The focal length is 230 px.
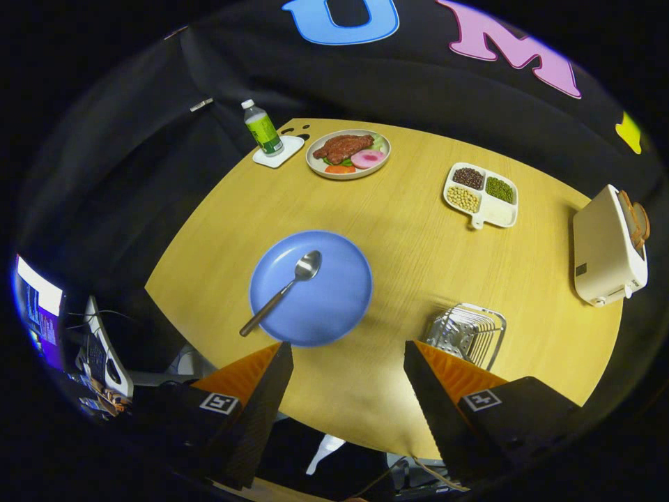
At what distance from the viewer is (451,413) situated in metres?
0.060

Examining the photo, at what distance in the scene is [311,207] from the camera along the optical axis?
0.448 m

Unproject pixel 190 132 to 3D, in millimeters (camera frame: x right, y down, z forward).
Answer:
(-590, -552, 662)

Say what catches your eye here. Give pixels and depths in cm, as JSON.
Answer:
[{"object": "blue plate", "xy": [323, 307], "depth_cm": 33.4}]

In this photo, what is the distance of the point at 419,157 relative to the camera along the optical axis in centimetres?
46.8

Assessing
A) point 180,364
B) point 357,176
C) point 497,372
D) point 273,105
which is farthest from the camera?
point 180,364

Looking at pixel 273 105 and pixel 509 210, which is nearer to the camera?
pixel 509 210

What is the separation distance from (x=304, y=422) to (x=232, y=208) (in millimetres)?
522

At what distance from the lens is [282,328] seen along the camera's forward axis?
32.7 cm

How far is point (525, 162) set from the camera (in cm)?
42.2

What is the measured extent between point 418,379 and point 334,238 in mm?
295

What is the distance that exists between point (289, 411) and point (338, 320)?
0.629 feet

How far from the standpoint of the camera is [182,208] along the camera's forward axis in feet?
2.727

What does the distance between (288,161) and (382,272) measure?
1.368 ft

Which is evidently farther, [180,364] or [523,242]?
[180,364]

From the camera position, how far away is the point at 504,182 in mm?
370

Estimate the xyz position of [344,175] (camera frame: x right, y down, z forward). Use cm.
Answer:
(1.9, -17.8, 44.5)

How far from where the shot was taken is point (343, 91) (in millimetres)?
509
